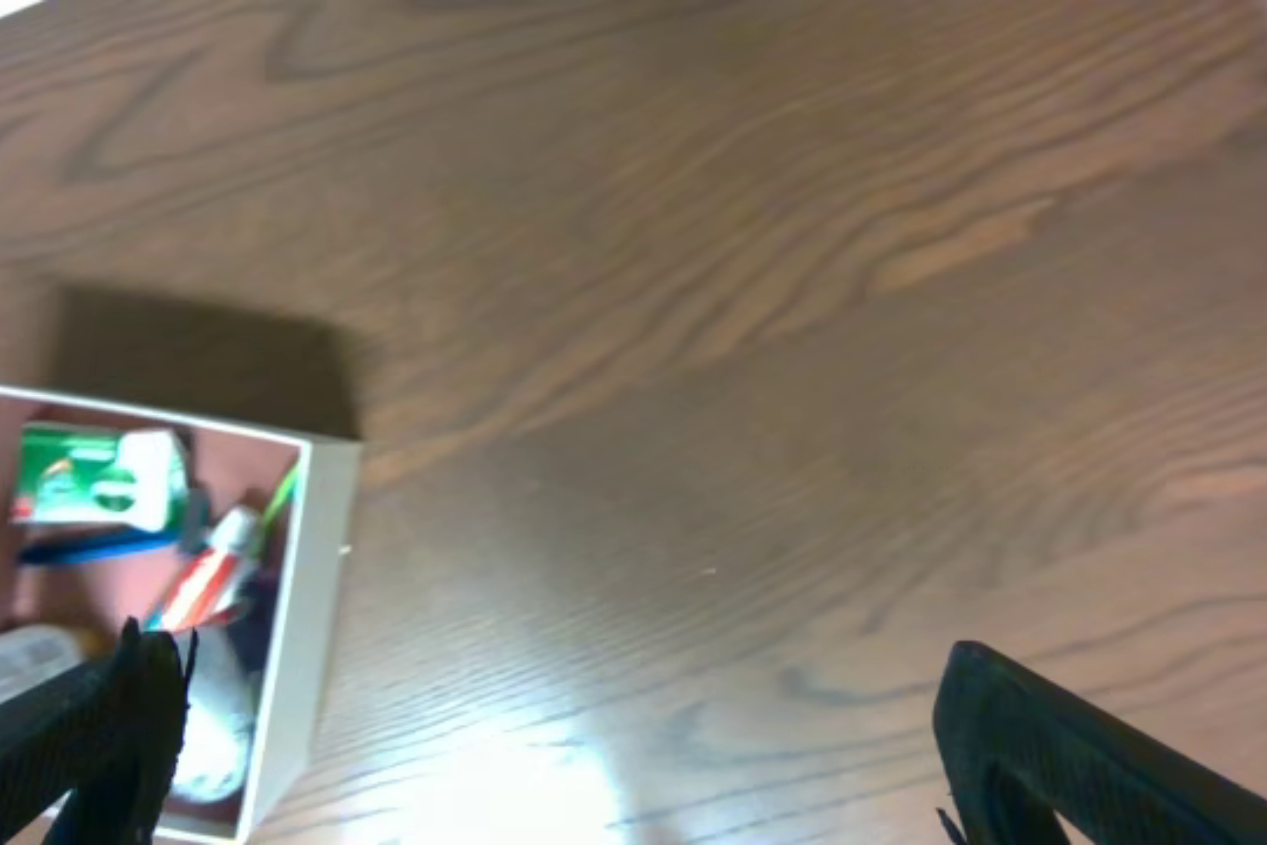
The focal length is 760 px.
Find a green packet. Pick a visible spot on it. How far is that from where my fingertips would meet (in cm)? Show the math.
Where the fingertips would meet: at (556, 698), depth ≈ 9.5 cm
Green packet: at (99, 472), depth ≈ 42.1 cm
Ahead = object depth - fingertip depth = 42.1 - 9.5 = 32.6 cm
Right of the fingertips ≈ -25.5 cm
Down from the fingertips ≈ -0.5 cm
Total distance = √(ahead² + right² + down²) = √(32.6² + (-25.5)² + (-0.5)²) = 41.4 cm
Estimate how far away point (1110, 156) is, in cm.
44.0
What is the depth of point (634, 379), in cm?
44.4
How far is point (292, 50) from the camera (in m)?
0.457
